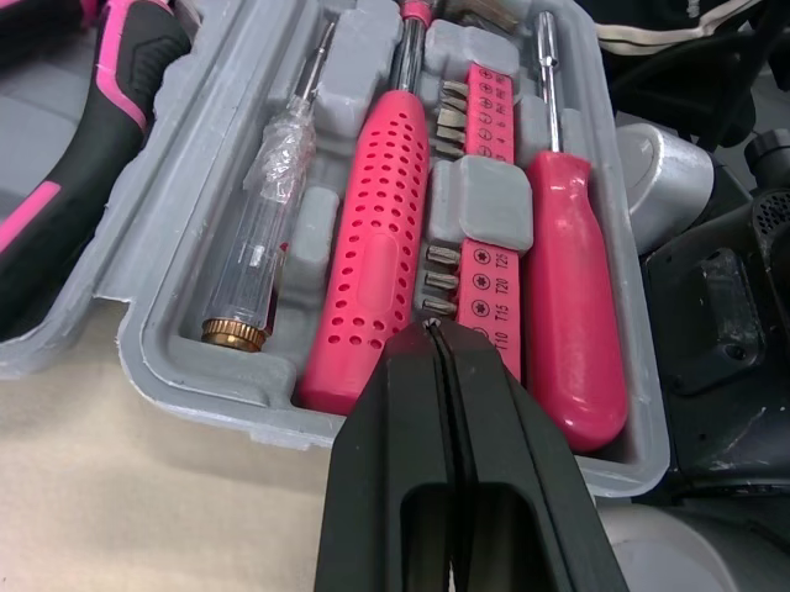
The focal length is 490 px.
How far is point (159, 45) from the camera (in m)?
0.14
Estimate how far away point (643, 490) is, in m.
0.10
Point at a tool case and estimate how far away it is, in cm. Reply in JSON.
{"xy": [154, 255], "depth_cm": 9.8}
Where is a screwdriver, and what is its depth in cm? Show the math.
Position in the image: (377, 249)
Edges: (344, 198), (422, 216)
Size in the image = sqrt((422 - 344)**2 + (216 - 198)**2) = 80 px
Physical size ~ 2.0 cm
Depth = focal length * physical size / size in the image = 490 * 2.0 / 80 = 12.2 cm
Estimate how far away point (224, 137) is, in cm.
11.6
